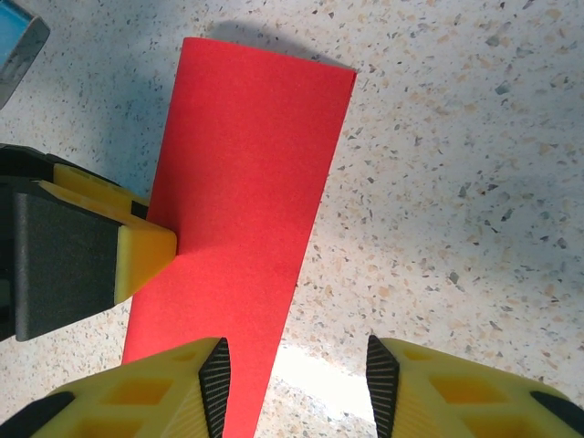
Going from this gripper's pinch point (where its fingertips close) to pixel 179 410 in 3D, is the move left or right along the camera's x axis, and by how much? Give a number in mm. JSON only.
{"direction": "left", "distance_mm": 20}

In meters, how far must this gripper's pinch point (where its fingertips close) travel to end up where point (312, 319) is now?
0.068

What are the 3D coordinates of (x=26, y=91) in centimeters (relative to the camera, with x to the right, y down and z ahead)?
(-21.3, -10.5, 28.2)

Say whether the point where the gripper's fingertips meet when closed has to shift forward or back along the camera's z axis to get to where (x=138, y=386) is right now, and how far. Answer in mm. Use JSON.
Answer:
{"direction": "back", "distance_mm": 23}

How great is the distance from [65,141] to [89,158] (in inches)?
1.33

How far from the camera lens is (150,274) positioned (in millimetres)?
161

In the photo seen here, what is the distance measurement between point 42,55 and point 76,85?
0.178ft

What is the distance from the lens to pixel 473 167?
0.127 m

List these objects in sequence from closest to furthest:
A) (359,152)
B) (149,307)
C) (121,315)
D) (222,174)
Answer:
(359,152), (222,174), (149,307), (121,315)

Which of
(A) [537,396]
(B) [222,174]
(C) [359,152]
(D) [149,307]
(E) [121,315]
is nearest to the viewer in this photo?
(A) [537,396]

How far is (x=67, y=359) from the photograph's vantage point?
261 mm

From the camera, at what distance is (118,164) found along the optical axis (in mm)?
227

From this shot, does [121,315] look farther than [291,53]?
Yes

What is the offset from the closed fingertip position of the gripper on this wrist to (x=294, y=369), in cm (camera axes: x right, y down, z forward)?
(-0.1, 3.3, 7.2)

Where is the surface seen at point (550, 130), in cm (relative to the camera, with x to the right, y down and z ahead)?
(8.4, -3.0, 11.5)

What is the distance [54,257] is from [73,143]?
0.154 m

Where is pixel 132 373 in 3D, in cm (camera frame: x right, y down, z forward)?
(-3.2, 3.0, 7.0)

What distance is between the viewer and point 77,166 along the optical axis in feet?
0.628

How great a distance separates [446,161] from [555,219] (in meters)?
0.039

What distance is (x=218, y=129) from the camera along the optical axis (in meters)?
0.169

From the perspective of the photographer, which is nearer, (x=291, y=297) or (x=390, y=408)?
(x=390, y=408)

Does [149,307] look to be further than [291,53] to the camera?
Yes

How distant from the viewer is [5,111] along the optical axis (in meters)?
0.300

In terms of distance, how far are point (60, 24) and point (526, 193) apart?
1.027ft

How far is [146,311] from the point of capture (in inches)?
7.55

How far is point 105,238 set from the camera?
139 millimetres
